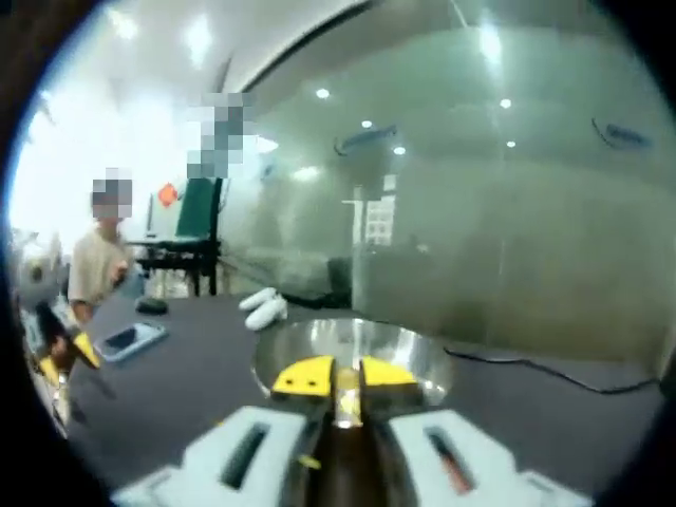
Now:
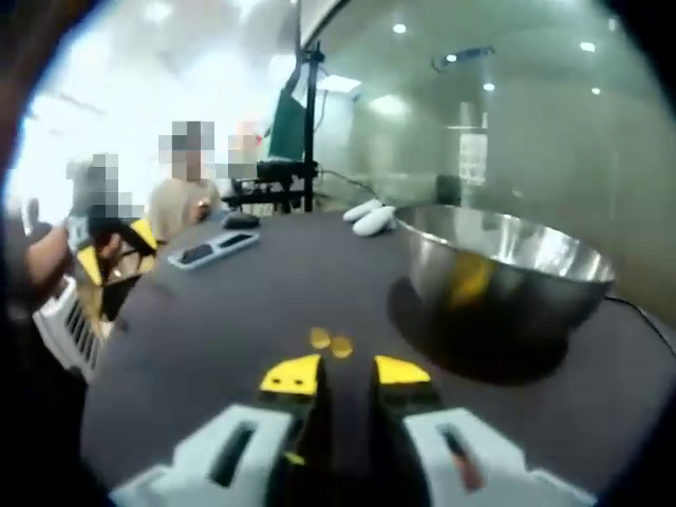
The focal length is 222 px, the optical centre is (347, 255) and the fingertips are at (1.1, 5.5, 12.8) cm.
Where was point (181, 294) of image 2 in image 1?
[113, 387]
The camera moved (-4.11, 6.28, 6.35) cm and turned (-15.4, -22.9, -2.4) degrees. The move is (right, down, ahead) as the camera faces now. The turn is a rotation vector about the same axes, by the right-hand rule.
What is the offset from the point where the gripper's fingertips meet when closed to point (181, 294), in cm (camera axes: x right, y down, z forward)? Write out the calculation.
Same point in image 1: (113, 387)
Lens distortion: too large to triangulate
Depth ≈ 19.9 cm
Right of the camera ≈ -19.1 cm
Down from the camera ≈ 4.4 cm
Offset = (right, down, depth) - fingertips = (-19.1, 4.4, 19.9) - (1.1, 5.5, 12.8) = (-20.2, -1.1, 7.1) cm
Is that point where the fingertips would close? no
